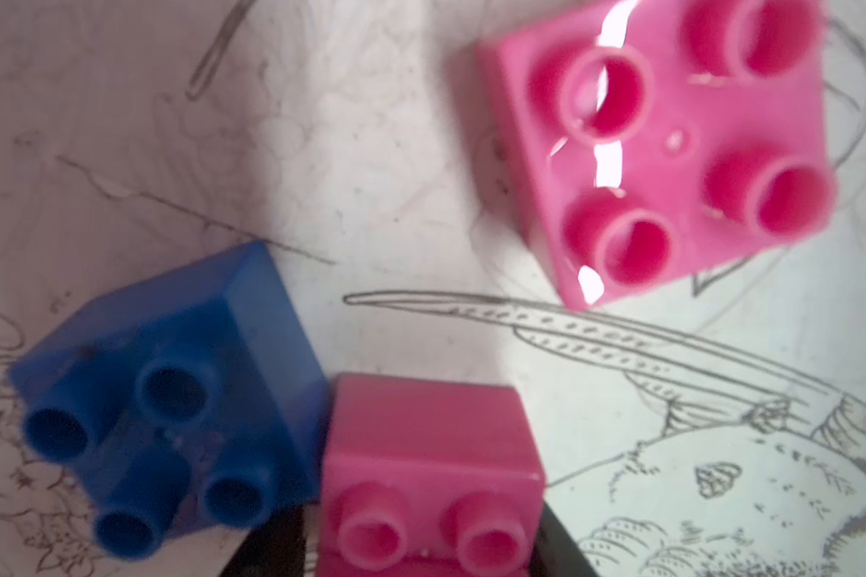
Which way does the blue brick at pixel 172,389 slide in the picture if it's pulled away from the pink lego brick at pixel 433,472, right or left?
left
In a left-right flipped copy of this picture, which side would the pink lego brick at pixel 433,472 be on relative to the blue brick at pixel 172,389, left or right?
left
